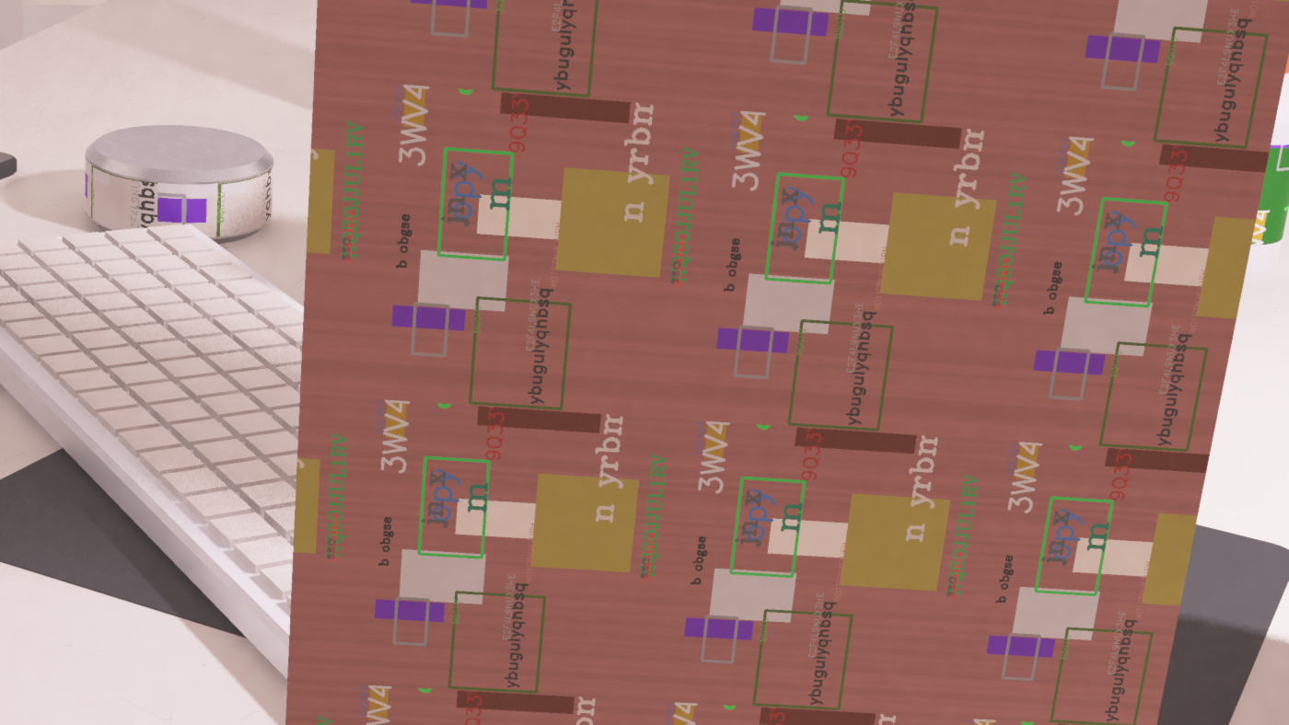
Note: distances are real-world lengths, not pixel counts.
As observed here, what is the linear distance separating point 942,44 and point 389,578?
0.16 m

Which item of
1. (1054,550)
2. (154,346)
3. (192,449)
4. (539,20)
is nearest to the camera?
(539,20)

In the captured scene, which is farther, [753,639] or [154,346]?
[154,346]

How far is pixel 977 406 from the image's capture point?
479 millimetres

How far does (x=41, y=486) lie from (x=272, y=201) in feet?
1.03

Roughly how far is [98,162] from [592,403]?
1.966 ft

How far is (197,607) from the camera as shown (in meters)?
0.69

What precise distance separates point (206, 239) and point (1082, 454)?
58.0 centimetres

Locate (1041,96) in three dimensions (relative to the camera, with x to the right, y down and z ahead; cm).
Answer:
(8.0, -5.4, 45.5)

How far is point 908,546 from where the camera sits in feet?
1.61

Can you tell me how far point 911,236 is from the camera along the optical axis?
0.46 m

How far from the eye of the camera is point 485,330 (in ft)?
1.53

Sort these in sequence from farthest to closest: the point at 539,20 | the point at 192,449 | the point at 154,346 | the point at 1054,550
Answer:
1. the point at 154,346
2. the point at 192,449
3. the point at 1054,550
4. the point at 539,20

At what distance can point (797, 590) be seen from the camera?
492 mm

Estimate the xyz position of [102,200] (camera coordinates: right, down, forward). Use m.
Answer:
(-0.243, -0.073, 1.017)

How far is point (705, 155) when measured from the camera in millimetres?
456

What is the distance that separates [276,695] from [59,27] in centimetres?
83.7

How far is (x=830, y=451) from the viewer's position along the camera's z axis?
18.91 inches

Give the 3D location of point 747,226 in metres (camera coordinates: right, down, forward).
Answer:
(0.021, -0.028, 0.462)

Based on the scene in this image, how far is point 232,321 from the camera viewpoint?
88.3 cm

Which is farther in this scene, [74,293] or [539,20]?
[74,293]

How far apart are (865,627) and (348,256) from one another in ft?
0.46
